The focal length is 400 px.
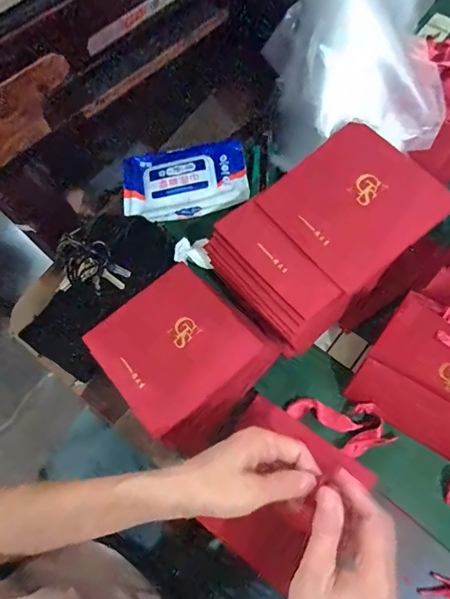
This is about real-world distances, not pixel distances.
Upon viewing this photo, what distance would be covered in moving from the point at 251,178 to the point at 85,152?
20.3 cm

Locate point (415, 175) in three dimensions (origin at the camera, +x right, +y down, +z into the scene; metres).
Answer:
(0.185, -0.121, 0.389)

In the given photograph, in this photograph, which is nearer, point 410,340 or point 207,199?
point 410,340

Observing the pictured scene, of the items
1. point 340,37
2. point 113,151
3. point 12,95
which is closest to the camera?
point 12,95

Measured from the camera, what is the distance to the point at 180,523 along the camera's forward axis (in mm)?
486

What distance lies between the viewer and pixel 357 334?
1.494 feet

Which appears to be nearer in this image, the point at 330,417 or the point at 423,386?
the point at 423,386

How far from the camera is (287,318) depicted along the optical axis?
388 mm

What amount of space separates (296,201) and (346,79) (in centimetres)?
13.7

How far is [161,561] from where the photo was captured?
46.6 cm

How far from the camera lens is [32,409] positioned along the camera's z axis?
3.105 ft

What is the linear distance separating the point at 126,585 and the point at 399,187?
1.608 feet

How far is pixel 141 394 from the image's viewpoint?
15.78 inches

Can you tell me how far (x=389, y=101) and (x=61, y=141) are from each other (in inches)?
13.50

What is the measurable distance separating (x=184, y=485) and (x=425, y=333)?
243mm

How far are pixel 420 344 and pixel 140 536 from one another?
14.94 inches

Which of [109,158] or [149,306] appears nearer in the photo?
[149,306]

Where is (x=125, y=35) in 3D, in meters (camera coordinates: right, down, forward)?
(-0.094, -0.251, 0.382)

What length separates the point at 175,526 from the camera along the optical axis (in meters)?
0.484

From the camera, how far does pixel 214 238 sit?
41.6 centimetres

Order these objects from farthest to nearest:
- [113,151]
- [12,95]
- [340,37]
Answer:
[113,151]
[340,37]
[12,95]

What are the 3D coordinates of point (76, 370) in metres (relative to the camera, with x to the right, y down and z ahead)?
(-0.174, 0.084, 0.470)

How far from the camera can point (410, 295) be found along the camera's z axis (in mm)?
366
